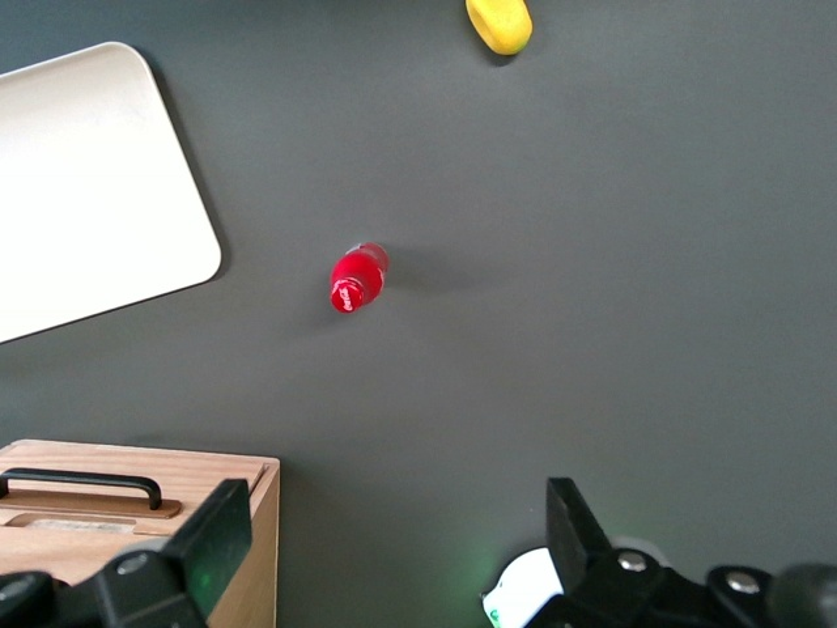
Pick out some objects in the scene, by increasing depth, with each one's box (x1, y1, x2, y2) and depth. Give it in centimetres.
- wooden box: [0, 440, 280, 628], 46.5 cm
- red bottle: [331, 242, 388, 313], 47.1 cm
- white tray: [0, 43, 221, 341], 56.7 cm

